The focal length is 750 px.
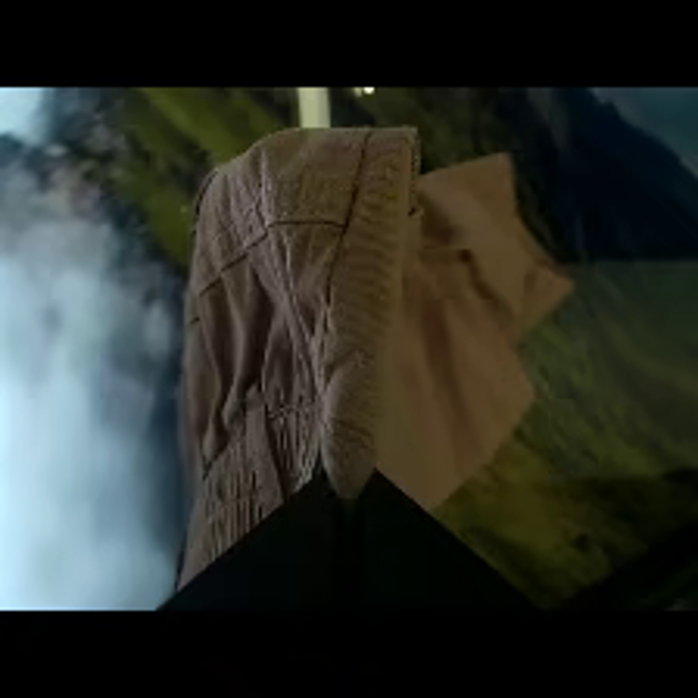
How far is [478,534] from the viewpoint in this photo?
0.476 m

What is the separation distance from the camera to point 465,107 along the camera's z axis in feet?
1.641
